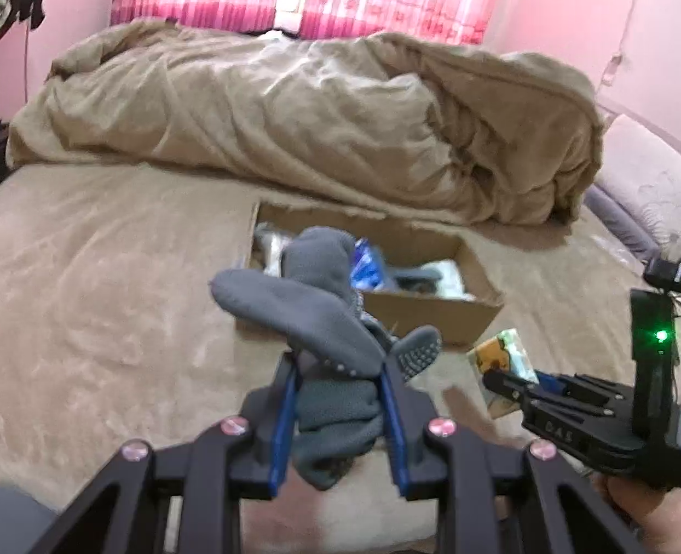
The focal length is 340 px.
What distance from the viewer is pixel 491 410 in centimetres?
24.6

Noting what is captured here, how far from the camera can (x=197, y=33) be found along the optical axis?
61.9 cm

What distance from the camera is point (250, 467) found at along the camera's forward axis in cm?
6.7

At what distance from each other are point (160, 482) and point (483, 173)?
2.194ft

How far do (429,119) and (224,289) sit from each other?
51.8cm

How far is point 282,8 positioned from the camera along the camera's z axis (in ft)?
6.533

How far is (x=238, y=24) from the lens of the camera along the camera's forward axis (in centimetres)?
194.5

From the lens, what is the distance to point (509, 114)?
443 millimetres

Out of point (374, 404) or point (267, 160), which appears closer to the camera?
point (374, 404)

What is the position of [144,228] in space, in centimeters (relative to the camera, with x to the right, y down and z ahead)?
(-24.3, -6.1, 36.4)

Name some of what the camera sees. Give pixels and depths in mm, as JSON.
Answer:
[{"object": "open cardboard box", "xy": [426, 310], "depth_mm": 295}, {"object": "heaped tan duvet", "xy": [317, 119], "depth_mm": 466}]

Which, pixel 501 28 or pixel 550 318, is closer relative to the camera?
pixel 550 318

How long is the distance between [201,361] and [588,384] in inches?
12.74

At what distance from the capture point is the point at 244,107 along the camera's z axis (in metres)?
0.453

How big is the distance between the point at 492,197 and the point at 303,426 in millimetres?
618

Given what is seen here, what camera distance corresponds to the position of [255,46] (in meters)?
0.613

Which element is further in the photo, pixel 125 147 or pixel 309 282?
pixel 125 147

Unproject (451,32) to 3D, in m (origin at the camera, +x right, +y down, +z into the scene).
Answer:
(0.957, -2.091, 2.199)
